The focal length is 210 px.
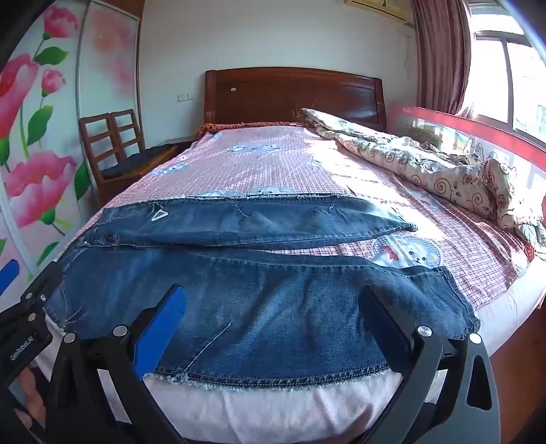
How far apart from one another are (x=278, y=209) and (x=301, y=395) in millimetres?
337

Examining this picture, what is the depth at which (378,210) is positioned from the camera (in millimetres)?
447

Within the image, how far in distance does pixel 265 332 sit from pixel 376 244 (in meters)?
0.252

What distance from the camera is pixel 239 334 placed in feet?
0.681

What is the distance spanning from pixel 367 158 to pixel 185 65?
6.257 ft

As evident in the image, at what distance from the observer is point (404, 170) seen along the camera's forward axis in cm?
63.8

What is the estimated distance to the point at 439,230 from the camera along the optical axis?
1.207 ft

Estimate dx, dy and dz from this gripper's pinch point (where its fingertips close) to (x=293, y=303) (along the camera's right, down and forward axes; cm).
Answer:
(2.3, 5.3, 11.1)

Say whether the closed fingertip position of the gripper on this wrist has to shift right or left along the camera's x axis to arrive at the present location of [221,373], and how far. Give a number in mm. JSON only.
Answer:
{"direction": "left", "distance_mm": 52}

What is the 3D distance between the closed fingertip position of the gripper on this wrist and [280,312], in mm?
118

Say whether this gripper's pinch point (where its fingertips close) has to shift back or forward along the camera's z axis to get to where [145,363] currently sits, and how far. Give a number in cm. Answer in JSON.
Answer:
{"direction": "back", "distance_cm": 7.1}

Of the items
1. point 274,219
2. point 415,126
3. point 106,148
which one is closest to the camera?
point 274,219

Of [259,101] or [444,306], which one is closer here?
[444,306]

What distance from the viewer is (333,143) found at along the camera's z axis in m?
1.059

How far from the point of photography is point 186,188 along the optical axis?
581 millimetres

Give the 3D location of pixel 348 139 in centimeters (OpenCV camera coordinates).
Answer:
(39.4, -46.5, 98.0)

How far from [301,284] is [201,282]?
135 millimetres

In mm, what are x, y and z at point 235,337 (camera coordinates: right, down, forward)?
(-41, 118, 204)

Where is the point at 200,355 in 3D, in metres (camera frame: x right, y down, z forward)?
(-0.076, 0.132, 0.182)

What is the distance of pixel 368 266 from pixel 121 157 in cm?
159.5

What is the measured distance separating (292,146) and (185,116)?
1.395 meters

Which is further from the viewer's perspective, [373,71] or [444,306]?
[373,71]

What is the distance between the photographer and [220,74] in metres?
1.518

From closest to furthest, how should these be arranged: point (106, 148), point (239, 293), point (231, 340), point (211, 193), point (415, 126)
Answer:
point (231, 340) → point (239, 293) → point (211, 193) → point (106, 148) → point (415, 126)

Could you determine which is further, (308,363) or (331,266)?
(331,266)

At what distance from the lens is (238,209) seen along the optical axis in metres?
0.424

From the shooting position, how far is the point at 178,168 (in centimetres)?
76.3
